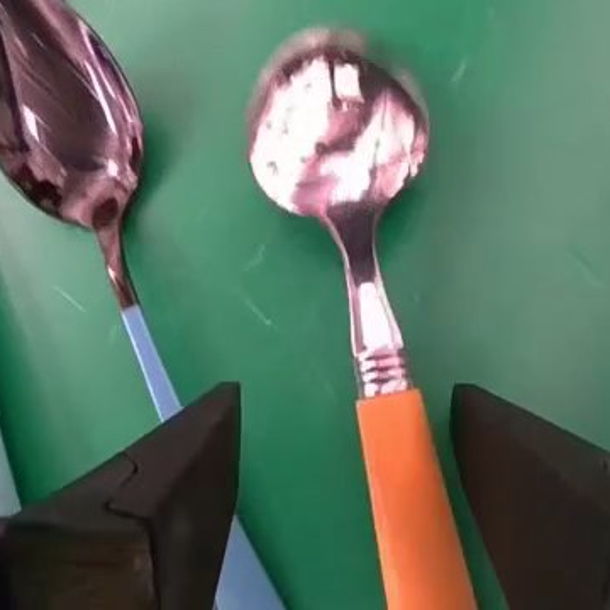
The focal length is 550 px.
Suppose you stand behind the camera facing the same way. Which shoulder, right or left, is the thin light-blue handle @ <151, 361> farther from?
Right
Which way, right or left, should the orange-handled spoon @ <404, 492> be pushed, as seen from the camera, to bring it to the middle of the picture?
Left
